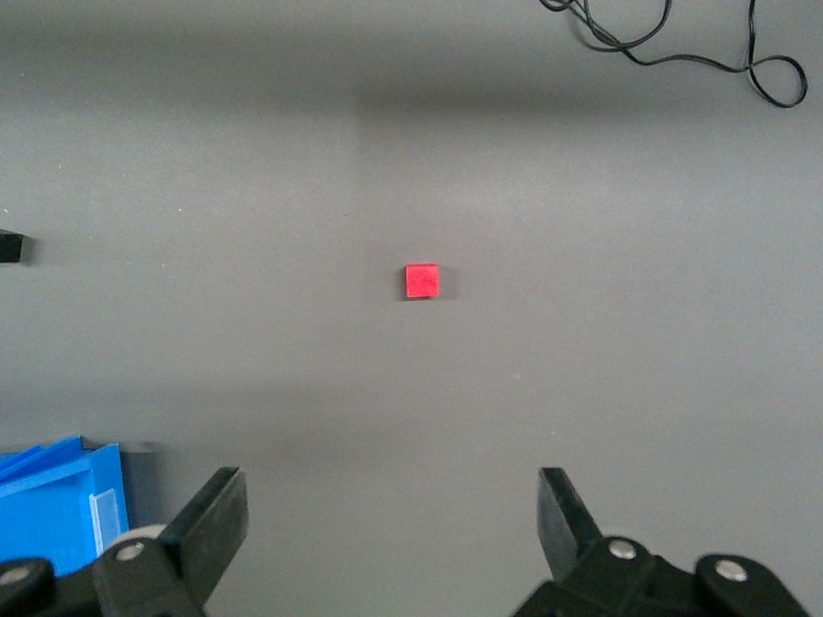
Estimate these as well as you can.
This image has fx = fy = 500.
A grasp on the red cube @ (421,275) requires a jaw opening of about 4 cm.
